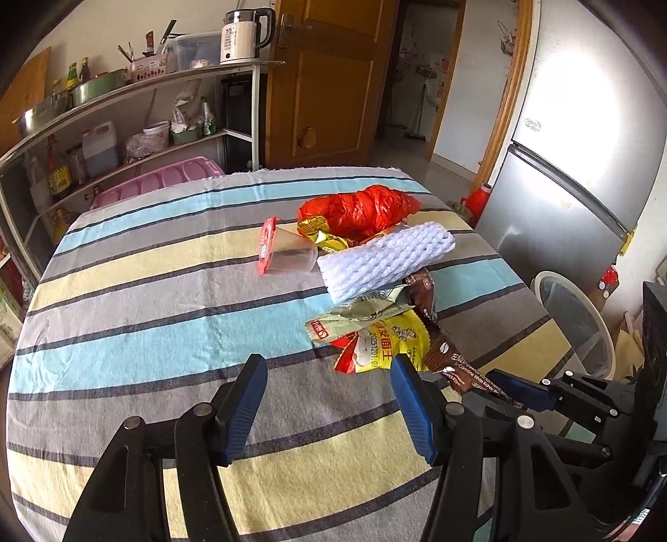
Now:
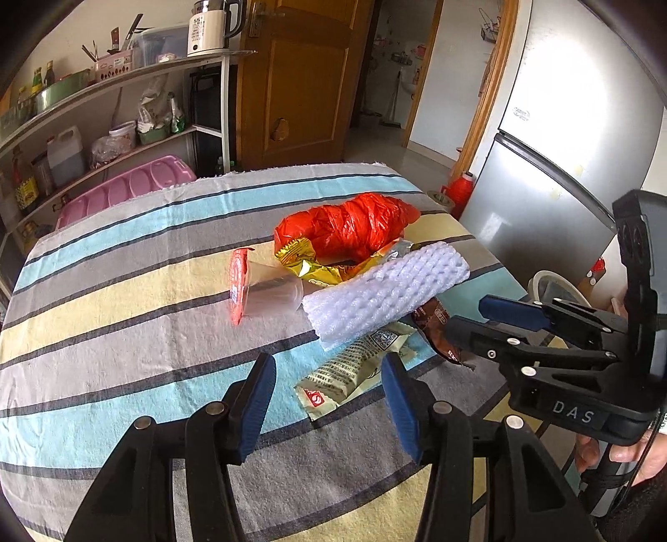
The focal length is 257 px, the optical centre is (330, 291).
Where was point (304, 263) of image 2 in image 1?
[320, 233]
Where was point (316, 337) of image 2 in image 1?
[325, 291]
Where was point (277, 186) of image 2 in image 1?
[302, 182]
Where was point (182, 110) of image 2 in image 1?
[214, 114]
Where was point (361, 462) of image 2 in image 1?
[354, 391]
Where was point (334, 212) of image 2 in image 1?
[346, 198]
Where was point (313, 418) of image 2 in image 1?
[317, 346]
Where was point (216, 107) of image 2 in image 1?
[247, 113]
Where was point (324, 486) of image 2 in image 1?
[319, 407]
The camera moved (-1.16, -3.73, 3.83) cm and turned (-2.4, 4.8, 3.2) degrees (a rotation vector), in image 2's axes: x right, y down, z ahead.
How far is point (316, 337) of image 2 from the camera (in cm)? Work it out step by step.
Match in image 1: (325, 291)
Lens distortion: small
Without the rotation = (325, 291) rotated by (2.4, -4.8, -3.2) degrees = (303, 281)
Shift in y = 281 − 337 = -56 px
Pixels from centre = 281 − 291 = -10 px
Depth = (focal length × move down − pixels from centre × move ahead) / shift = (257 × (-3.73) − (-10) × 3.83) / (-56) = (-958.61 − (-38.3)) / (-56) = -920.31 / (-56) = 16.4 cm
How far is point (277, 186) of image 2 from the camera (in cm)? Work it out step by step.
Match in image 1: (302, 182)
Lens distortion: too large to triangulate
Estimated depth ≈ 28.3 cm
